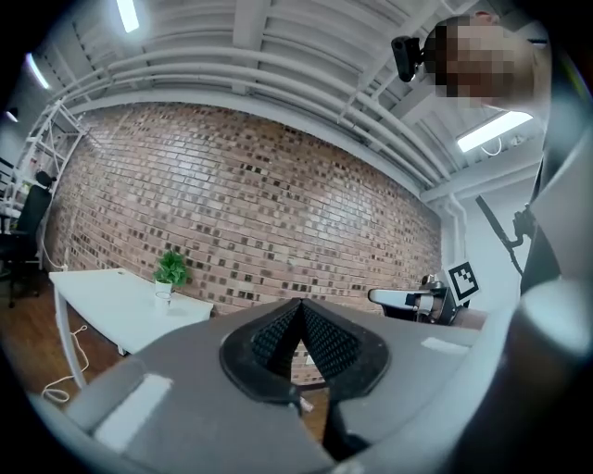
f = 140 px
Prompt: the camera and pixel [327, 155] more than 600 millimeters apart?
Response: Yep

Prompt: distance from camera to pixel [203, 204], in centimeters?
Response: 85.7 centimeters

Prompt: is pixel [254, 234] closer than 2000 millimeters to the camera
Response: Yep

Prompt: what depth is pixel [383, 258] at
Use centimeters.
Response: 127.3 centimeters

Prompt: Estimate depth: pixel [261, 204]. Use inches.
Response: 38.8 inches

